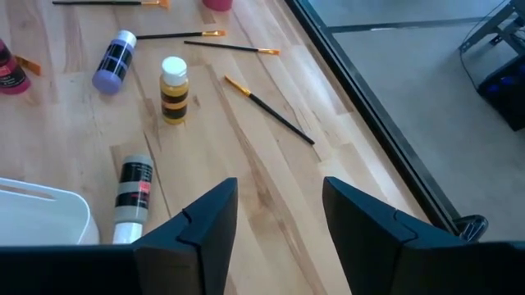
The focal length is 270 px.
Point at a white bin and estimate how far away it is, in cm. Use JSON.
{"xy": [43, 221], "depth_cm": 26.9}
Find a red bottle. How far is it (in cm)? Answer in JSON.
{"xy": [15, 83], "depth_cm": 32.2}
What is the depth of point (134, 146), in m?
0.343
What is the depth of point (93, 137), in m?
0.335
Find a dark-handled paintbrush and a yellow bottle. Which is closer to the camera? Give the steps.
Dark-handled paintbrush: at (256, 99), depth: about 42.9 cm
Yellow bottle: at (174, 78), depth: about 30.0 cm
Comparison: 30.0 < 42.9
Closer to the camera: yellow bottle
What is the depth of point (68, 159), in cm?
31.4
